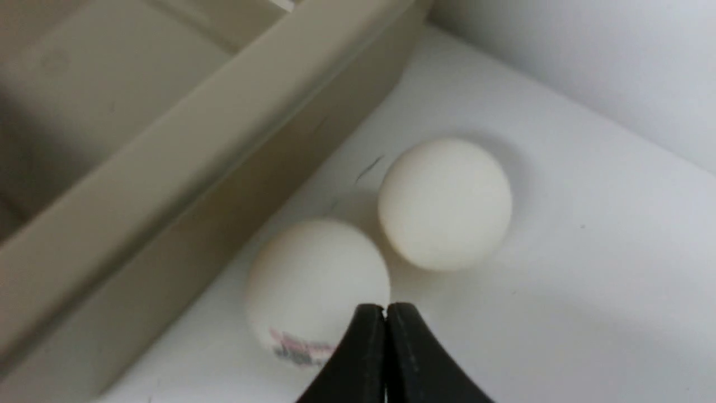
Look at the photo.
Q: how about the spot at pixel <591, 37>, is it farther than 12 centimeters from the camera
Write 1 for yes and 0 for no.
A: 1
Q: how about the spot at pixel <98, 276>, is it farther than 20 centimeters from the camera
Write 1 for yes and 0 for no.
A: 0
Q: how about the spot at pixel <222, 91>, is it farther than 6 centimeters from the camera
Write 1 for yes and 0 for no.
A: 1
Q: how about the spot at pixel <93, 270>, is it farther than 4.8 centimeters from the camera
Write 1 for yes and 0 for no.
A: 1
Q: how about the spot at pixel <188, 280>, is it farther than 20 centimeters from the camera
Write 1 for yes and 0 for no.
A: 0
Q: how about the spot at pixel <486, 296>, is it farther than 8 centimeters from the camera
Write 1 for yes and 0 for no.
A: 1
